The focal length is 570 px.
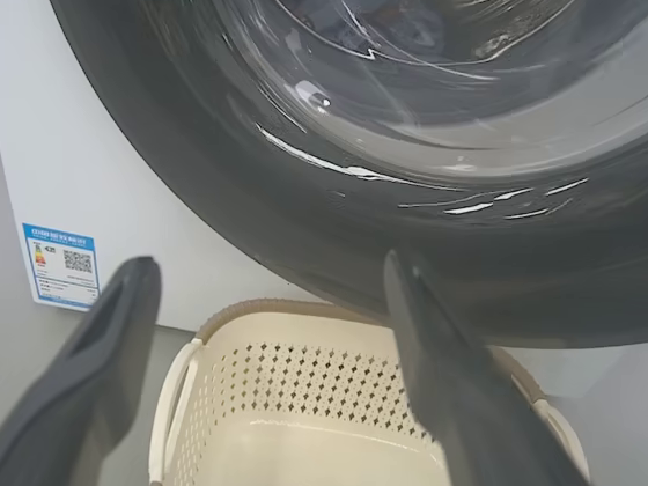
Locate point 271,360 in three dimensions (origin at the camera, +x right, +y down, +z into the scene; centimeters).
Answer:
(-4.4, 10.1, 50.9)

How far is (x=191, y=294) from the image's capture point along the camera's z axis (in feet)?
1.749

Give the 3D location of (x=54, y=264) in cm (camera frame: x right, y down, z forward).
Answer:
(-24.8, 2.1, 51.9)

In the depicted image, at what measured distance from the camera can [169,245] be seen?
0.487m

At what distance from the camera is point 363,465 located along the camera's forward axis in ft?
1.783

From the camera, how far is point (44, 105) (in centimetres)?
39.1

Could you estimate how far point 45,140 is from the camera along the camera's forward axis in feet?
1.357

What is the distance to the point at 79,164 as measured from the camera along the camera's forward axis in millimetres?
429

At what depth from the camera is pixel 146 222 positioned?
1.541 feet

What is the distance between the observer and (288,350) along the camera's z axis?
50.2cm

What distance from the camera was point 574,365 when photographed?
57.4cm

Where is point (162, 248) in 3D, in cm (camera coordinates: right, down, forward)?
(-13.8, 0.5, 49.1)
